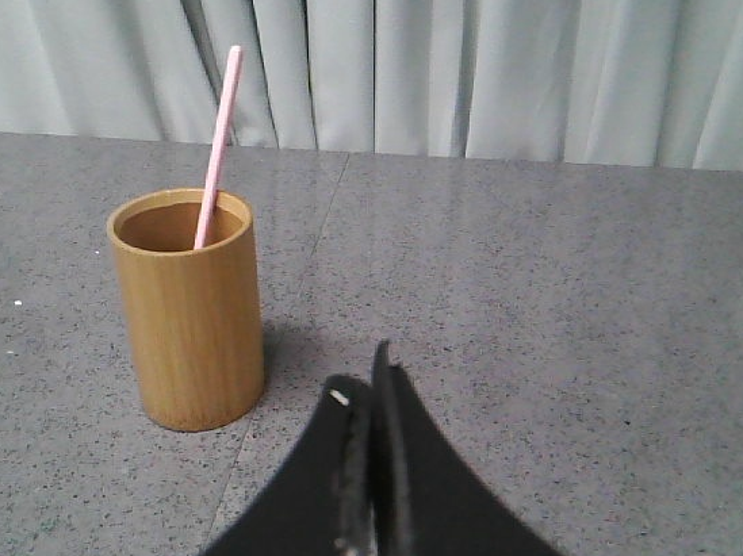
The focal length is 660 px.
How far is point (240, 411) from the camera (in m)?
0.424
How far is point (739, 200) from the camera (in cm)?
69.4
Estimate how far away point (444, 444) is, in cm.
8.8
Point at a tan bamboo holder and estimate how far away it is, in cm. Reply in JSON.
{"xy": [190, 300], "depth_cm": 36.8}
